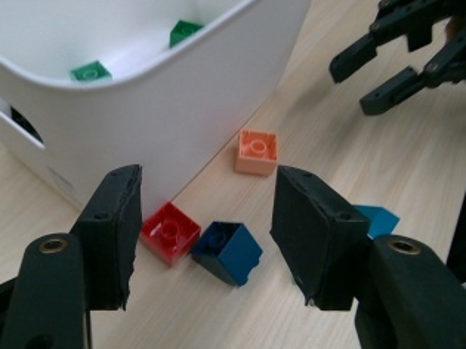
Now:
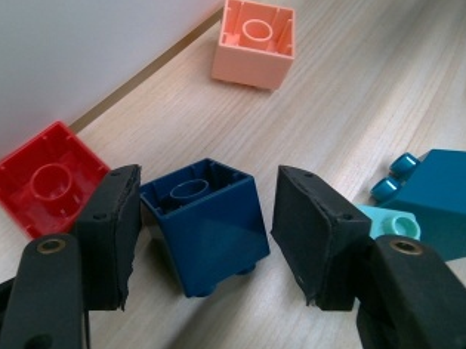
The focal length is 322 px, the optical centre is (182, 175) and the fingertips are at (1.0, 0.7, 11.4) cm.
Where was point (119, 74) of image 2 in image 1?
[192, 174]
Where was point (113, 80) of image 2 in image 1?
[189, 177]
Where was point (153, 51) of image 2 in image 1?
[206, 160]
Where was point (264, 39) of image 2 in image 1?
[261, 151]
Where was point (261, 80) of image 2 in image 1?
[262, 170]
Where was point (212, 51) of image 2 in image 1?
[234, 154]
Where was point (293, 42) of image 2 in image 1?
[277, 152]
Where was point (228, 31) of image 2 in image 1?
[243, 148]
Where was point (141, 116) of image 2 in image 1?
[200, 192]
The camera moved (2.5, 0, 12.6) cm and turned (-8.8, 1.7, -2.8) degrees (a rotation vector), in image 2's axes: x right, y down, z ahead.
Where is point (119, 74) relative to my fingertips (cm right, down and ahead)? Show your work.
Same point in image 1: (192, 174)
Lens distortion: small
Corrected for the turn = (192, 174) rotated by (8.8, -1.7, 2.8) degrees = (184, 124)
Disparity in x = 184 - 119 = 65 px
Pixels from centre = 184 - 182 = 2 px
Depth = (focal length * move right - pixels from centre * move ahead) / disparity = (322 * 2.5 - 2 * 12.6) / 65 = (805 - 25.2) / 65 = 779.8 / 65 = 12.0 cm
Right of the camera = (x - centre x) * depth / focal length = (119 - 182) * 12.0 / 322 = -2.3 cm
Down from the camera = (y - centre y) * depth / focal length = (74 - 175) * 12.0 / 322 = -3.8 cm
From the fingertips = (right, down, depth) - fingertips = (-2.3, -3.8, 12.0) - (1.0, 0.7, 11.4) = (-3.3, -4.5, 0.6) cm
Is that point where the fingertips would close? no
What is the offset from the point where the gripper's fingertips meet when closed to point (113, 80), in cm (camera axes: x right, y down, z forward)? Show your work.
Same point in image 1: (189, 177)
Lens distortion: small
Corrected for the turn = (189, 177) rotated by (8.8, -1.7, 2.8) degrees = (181, 127)
Disparity in x = 181 - 113 = 68 px
Pixels from centre = 181 - 182 = -1 px
Depth = (focal length * move right - pixels from centre * move ahead) / disparity = (322 * 2.5 - (-1) * 12.6) / 68 = (805 - (-12.6)) / 68 = 817.6 / 68 = 12.0 cm
Right of the camera = (x - centre x) * depth / focal length = (113 - 182) * 12.0 / 322 = -2.6 cm
Down from the camera = (y - centre y) * depth / focal length = (80 - 175) * 12.0 / 322 = -3.5 cm
From the fingertips = (right, down, depth) - fingertips = (-2.6, -3.5, 12.0) - (1.0, 0.7, 11.4) = (-3.6, -4.2, 0.6) cm
Is that point where the fingertips would close? no
